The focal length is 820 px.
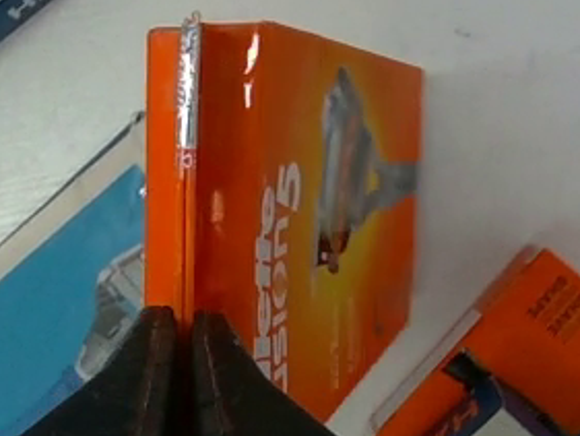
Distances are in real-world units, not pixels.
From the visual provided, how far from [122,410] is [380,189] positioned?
17.4 cm

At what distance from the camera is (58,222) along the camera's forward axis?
12.16 inches

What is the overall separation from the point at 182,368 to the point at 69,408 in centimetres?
3.6

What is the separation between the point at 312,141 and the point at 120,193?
150 mm

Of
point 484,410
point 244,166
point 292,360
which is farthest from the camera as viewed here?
point 484,410

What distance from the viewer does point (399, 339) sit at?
0.345 m

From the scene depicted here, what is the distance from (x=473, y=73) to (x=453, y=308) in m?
0.097

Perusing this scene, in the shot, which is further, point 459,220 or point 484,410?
point 459,220

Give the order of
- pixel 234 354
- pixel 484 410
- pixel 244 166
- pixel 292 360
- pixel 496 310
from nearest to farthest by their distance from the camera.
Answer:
pixel 234 354 → pixel 244 166 → pixel 292 360 → pixel 484 410 → pixel 496 310

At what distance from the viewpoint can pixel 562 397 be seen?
0.321 metres

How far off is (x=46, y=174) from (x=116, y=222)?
5.3 centimetres

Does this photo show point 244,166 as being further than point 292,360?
No

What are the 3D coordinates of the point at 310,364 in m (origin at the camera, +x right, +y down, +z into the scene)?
(0.004, 0.033, 0.186)

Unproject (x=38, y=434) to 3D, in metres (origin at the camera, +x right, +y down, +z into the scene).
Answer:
(-0.027, 0.023, 0.084)

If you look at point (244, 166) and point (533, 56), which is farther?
point (533, 56)

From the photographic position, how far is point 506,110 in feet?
1.130

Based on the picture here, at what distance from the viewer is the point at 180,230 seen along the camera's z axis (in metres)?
0.134

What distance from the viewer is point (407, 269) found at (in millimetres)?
322

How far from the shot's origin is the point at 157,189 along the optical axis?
0.448 ft

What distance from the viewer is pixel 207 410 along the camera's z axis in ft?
0.305

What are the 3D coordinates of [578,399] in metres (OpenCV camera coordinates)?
(0.107, 0.068, 0.321)

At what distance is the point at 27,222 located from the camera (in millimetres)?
309

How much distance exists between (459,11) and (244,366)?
26.7 cm
